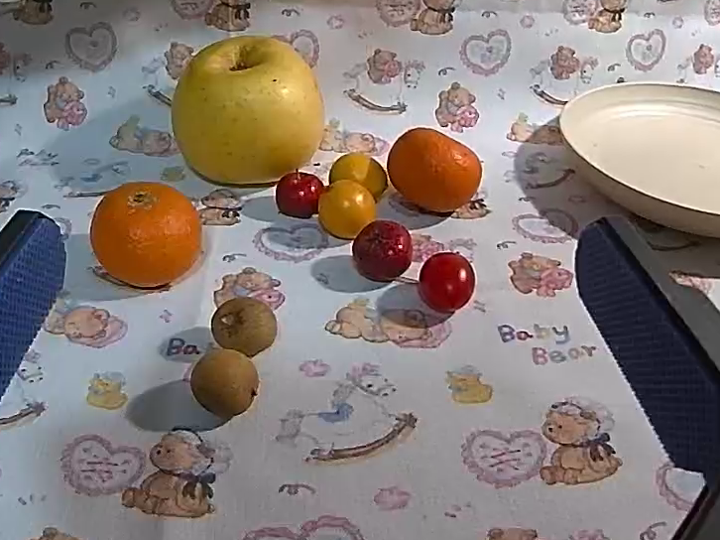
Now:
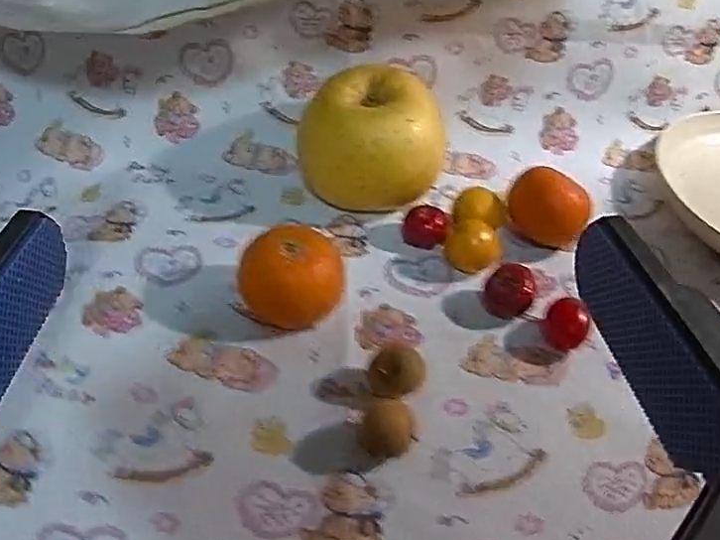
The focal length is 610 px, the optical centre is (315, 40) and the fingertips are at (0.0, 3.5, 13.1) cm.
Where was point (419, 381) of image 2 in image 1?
[269, 337]
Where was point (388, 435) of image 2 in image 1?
[221, 386]
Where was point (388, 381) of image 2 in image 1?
[232, 333]
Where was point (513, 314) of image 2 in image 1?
[387, 275]
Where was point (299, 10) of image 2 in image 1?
out of view
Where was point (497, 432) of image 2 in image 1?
[360, 395]
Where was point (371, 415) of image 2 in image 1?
[202, 364]
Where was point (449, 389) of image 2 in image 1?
[309, 350]
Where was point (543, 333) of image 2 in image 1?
[422, 294]
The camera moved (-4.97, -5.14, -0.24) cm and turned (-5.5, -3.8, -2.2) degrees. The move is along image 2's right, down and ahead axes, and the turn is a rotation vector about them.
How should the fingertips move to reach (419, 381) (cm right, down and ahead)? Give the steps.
In image 1: (269, 337)
Lens distortion: too large to triangulate
Depth by eye ≈ 21.9 cm
Right of the camera ≈ 4.2 cm
Down from the camera ≈ 13.9 cm
From the fingertips = (right, down, depth) - fingertips = (4.2, 13.9, 21.9) - (0.0, 3.5, 13.1) = (4.2, 10.4, 8.8) cm
Is that point where the fingertips would close? no
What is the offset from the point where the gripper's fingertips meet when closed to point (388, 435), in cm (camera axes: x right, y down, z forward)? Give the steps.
In image 1: (221, 386)
Lens distortion: too large to triangulate
Depth by eye ≈ 18.9 cm
Right of the camera ≈ 2.7 cm
Down from the camera ≈ 14.5 cm
From the fingertips = (right, down, depth) - fingertips = (2.7, 14.5, 18.9) - (0.0, 3.5, 13.1) = (2.7, 11.0, 5.8) cm
Is that point where the fingertips would close? no
